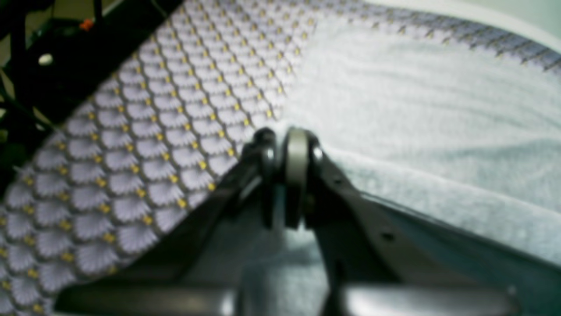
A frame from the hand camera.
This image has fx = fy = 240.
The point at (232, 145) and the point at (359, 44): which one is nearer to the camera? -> point at (232, 145)
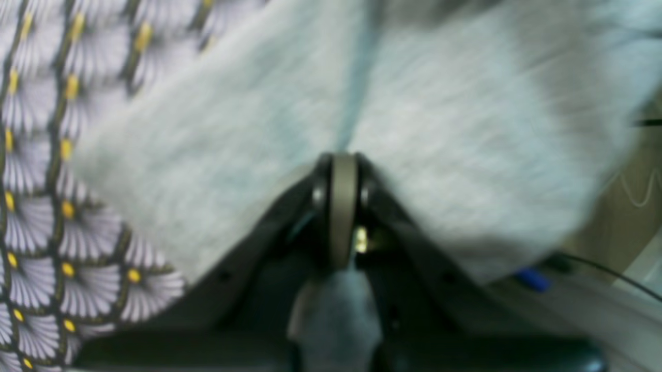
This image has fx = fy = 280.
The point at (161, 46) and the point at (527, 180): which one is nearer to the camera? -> point at (161, 46)
